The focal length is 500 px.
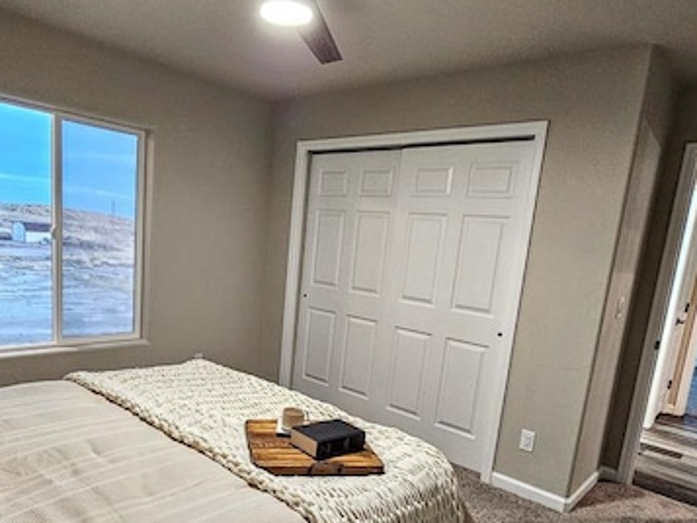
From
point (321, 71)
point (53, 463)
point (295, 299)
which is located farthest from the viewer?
point (295, 299)

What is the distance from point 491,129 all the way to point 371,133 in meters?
0.82

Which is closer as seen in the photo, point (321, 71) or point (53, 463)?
point (53, 463)

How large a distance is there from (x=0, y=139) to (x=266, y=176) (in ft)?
5.99

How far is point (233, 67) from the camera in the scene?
3316mm

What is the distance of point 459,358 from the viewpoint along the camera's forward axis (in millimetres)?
3182

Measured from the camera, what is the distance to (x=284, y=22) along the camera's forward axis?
1.85 meters

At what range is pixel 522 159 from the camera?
3.00m

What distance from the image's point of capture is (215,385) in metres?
2.21

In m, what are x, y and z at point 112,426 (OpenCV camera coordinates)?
(-0.84, 0.59, 1.66)

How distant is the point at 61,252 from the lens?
3005mm

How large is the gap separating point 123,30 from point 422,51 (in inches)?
63.2

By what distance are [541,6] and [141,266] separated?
2.69 meters

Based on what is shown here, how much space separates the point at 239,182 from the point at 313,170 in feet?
1.88

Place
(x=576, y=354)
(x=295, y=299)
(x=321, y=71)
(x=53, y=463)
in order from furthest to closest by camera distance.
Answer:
(x=295, y=299), (x=321, y=71), (x=576, y=354), (x=53, y=463)

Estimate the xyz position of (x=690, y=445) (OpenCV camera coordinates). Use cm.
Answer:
(261, 145, 394)

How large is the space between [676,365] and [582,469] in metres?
2.45

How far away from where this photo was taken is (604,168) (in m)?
2.67

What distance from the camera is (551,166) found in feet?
9.31

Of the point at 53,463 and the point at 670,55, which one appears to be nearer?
the point at 53,463

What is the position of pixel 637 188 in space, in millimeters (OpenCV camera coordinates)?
(1474, -350, 2789)

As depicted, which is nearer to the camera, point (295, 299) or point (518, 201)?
point (518, 201)

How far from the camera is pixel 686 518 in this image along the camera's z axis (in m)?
2.73
